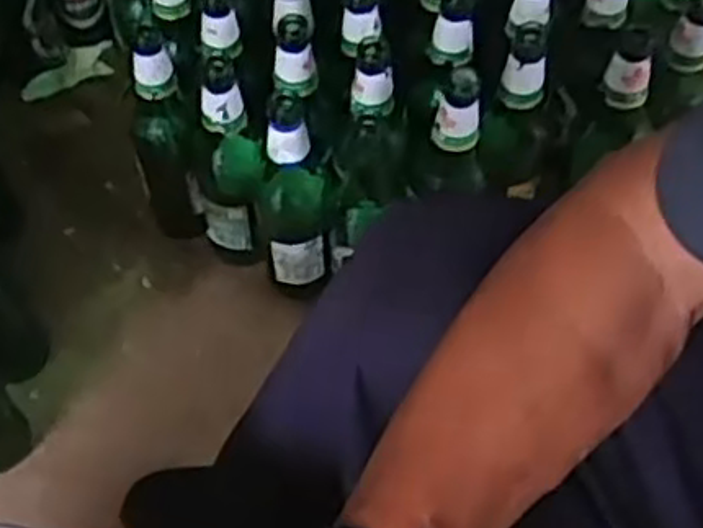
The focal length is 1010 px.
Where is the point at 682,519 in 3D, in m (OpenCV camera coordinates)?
(0.145, 0.113, 0.464)

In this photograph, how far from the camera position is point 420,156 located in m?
0.894

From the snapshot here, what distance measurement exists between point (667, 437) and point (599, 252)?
5.00 inches

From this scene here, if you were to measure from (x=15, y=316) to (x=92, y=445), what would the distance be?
0.137m

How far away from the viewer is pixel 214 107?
848 millimetres

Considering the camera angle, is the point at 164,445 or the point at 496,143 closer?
the point at 164,445

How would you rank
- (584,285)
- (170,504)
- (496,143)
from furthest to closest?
(496,143) → (170,504) → (584,285)

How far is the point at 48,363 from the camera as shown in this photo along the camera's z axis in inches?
38.12

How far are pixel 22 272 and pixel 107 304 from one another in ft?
0.315

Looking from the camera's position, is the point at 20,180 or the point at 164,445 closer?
the point at 164,445

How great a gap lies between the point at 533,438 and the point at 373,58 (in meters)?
0.508

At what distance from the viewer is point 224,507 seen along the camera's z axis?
0.887 m

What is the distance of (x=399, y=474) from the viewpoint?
1.197ft

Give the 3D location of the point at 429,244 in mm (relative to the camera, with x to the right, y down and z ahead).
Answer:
(36, -9, 486)

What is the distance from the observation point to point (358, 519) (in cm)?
35.9

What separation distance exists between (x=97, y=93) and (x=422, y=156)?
46.0 cm

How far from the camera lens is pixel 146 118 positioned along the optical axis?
92.8 cm

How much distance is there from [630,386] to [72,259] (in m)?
0.751

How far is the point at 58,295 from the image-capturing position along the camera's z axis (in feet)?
3.307

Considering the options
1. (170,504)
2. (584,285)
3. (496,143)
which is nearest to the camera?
(584,285)

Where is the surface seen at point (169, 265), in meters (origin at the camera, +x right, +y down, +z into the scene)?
(-0.190, 0.002, 1.035)

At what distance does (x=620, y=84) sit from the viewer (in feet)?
2.846
